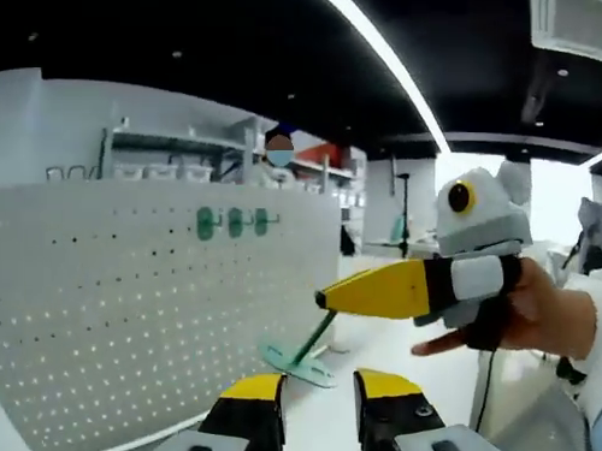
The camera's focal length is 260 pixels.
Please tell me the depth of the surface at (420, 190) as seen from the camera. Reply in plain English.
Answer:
Along the camera's viewing axis, the surface at (420, 190) is 504.3 cm out.
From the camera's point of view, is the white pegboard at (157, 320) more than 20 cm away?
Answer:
Yep
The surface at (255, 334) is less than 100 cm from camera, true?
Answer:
Yep
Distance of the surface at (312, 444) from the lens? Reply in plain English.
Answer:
The surface at (312, 444) lies at roughly 27.4 cm from the camera.
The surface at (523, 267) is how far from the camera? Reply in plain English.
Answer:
The camera sees the surface at (523, 267) at a depth of 12.3 cm.
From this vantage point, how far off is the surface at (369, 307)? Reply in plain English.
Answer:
The range from the camera to the surface at (369, 307) is 10.6 cm.
